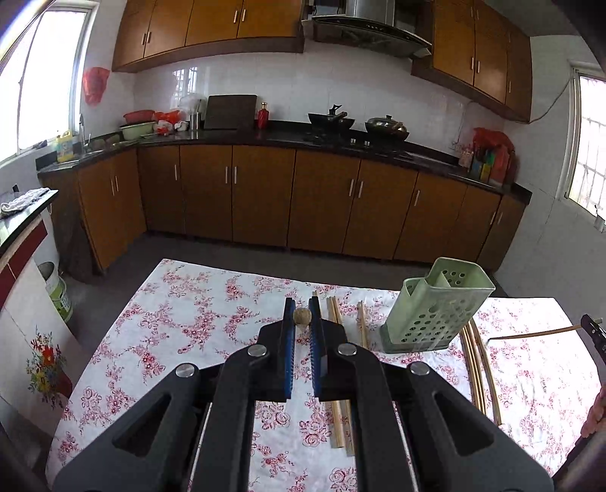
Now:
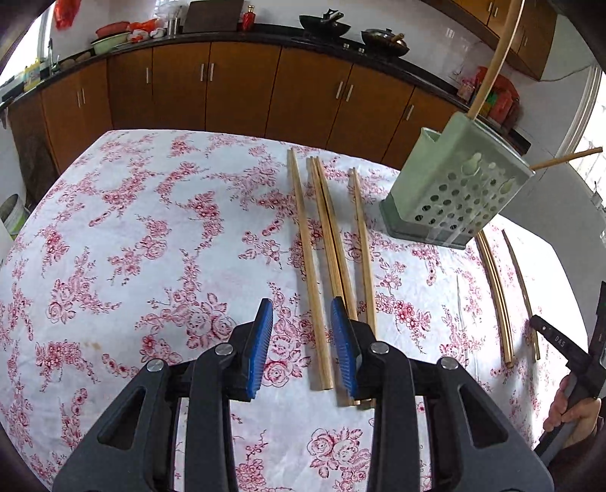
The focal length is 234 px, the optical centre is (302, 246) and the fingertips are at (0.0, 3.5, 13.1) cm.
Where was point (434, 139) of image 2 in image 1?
[410, 293]
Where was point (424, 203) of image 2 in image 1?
[406, 332]
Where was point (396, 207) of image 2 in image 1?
[388, 335]
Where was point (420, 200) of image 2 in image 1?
[402, 332]
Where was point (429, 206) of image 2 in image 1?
[410, 333]
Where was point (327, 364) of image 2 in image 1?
[341, 434]
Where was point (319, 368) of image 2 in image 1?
[336, 436]
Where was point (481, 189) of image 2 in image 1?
[449, 315]
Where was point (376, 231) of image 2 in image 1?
[375, 351]
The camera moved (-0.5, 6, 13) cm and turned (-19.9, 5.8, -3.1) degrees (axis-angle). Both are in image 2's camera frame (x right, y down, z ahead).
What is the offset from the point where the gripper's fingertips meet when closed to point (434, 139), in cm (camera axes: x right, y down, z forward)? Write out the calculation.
Same point in image 1: (410, 293)
Lens distortion: too large to triangulate
Depth ≈ 18.6 cm
Right of the camera ≈ 13.0 cm
Down from the camera ≈ -10.5 cm
Offset = (right, down, depth) - fingertips = (13.0, -10.5, 18.6) - (0.0, 3.5, 13.1) = (13.0, -14.0, 5.5) cm
Between the fingers? no
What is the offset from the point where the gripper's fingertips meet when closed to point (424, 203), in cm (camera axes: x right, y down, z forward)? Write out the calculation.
Same point in image 1: (406, 332)
Lens distortion: large, but it has little effect on this depth
Without the rotation = (406, 332) rotated by (19.9, -5.8, 3.1) degrees = (371, 250)
Parallax in x = 371 - 424 = -53 px
Pixels from centre = 371 - 302 = 69 px
Depth = (focal length * move right - pixels from centre * move ahead) / parallax = (234 * (-0.5) - 69 * 13) / (-53) = (-117 - 897) / (-53) = -1014 / (-53) = 19.1 cm
Right of the camera ≈ 11.2 cm
Down from the camera ≈ -3.9 cm
Offset = (right, down, depth) - fingertips = (11.2, -3.9, 19.1) - (0.0, 3.5, 13.1) = (11.2, -7.4, 6.0) cm
Between the fingers? no
